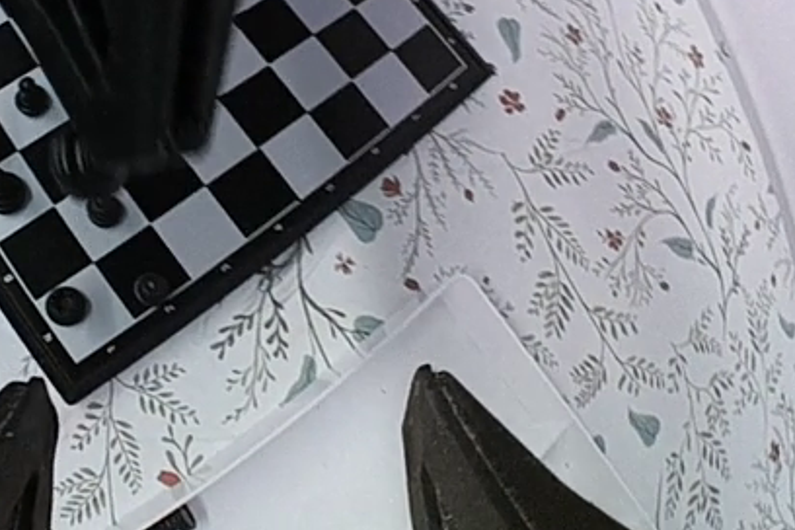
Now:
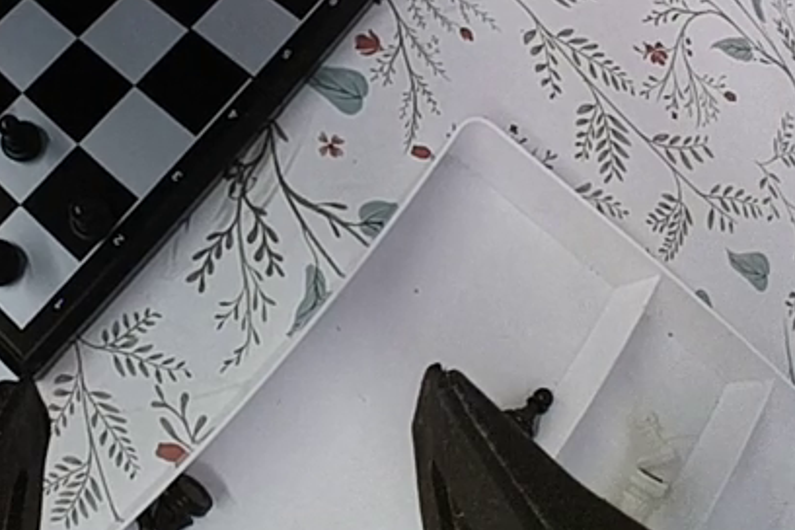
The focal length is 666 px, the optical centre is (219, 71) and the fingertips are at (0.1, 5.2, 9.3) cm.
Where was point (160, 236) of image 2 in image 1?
[199, 310]
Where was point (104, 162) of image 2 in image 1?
[169, 243]
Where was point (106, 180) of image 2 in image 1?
[168, 258]
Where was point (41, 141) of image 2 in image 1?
[120, 214]
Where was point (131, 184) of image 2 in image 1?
[187, 266]
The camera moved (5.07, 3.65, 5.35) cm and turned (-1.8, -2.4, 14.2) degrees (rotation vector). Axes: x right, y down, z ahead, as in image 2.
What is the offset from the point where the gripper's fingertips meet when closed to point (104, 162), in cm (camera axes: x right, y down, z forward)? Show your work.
Match in image 1: (169, 243)
Lens distortion: small
Corrected for the turn = (169, 243) rotated by (1.8, 2.4, -14.2) degrees = (238, 224)
Shift in x = 238 - 104 = 134 px
Pixels from centre = 238 - 219 = 19 px
Depth = (focal length · move right - pixels from centre · move ahead) / shift = (666 · 5.07 - 19 · 5.35) / 134 = (3376.62 - 101.65) / 134 = 3274.97 / 134 = 24.4 cm
Right of the camera = (x - centre x) · depth / focal length = (104 - 219) · 24.4 / 666 = -4.2 cm
Down from the camera = (y - centre y) · depth / focal length = (162 - 71) · 24.4 / 666 = 3.3 cm
Offset = (right, down, depth) - fingertips = (-4.2, 3.3, 24.4) - (0.1, 5.2, 9.3) = (-4.3, -1.9, 15.1) cm
Would the fingertips close on that exact spot? no
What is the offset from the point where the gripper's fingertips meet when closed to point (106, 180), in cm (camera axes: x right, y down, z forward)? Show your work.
Match in image 1: (168, 258)
Lens distortion: small
Corrected for the turn = (168, 258) rotated by (1.8, 2.4, -14.2) degrees = (240, 239)
Shift in x = 240 - 106 = 134 px
Pixels from centre = 240 - 219 = 21 px
Depth = (focal length · move right - pixels from centre · move ahead) / shift = (666 · 5.07 - 21 · 5.35) / 134 = (3376.62 - 112.35) / 134 = 3264.27 / 134 = 24.4 cm
Right of the camera = (x - centre x) · depth / focal length = (106 - 219) · 24.4 / 666 = -4.1 cm
Down from the camera = (y - centre y) · depth / focal length = (180 - 71) · 24.4 / 666 = 4.0 cm
Offset = (right, down, depth) - fingertips = (-4.1, 4.0, 24.4) - (0.1, 5.2, 9.3) = (-4.2, -1.2, 15.1) cm
Would the fingertips close on that exact spot? no
